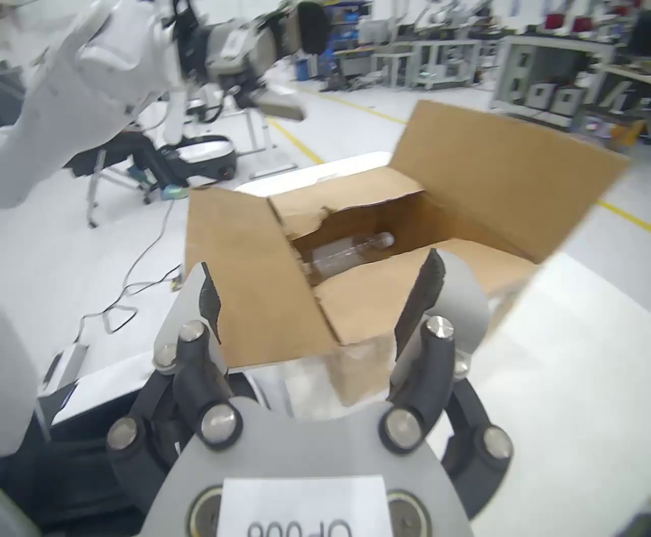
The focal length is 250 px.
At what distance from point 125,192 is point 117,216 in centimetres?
42.9

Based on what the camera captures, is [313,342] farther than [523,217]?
No

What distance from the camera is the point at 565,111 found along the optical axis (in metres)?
2.232

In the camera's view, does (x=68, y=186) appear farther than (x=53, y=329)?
Yes

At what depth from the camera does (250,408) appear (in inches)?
2.38

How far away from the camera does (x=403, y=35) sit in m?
4.264

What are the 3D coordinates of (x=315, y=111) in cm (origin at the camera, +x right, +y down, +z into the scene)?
(-2.6, -237.0, 379.4)

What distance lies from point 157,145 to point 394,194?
2442 mm

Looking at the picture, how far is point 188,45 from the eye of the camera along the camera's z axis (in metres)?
0.235

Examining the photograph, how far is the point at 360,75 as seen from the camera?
188.69 inches

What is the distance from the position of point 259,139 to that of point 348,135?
41.81 inches

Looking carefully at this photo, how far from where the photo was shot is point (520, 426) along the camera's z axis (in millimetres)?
276

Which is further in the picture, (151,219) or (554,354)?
(151,219)

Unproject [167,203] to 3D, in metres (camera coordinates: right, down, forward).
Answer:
(-1.266, -0.494, 2.046)

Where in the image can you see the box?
[254, 284]

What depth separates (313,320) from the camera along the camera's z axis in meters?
0.223

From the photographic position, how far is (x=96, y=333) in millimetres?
1155

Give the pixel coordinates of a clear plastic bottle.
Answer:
(350, 252)

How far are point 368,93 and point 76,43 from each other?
5.213 m
